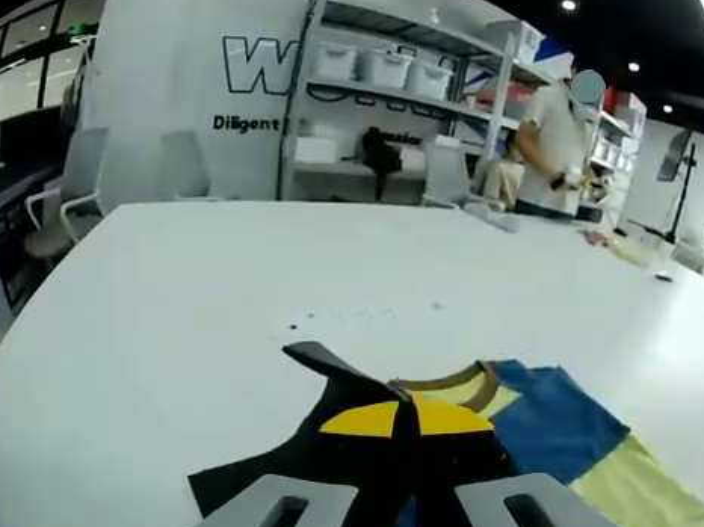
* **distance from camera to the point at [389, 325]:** 1.4 ft
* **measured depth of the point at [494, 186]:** 7.4 ft
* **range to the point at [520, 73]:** 7.2 ft
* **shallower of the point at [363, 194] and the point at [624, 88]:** the point at [363, 194]
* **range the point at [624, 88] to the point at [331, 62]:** 15.4 ft
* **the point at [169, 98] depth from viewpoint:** 6.1 ft
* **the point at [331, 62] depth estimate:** 5.6 ft
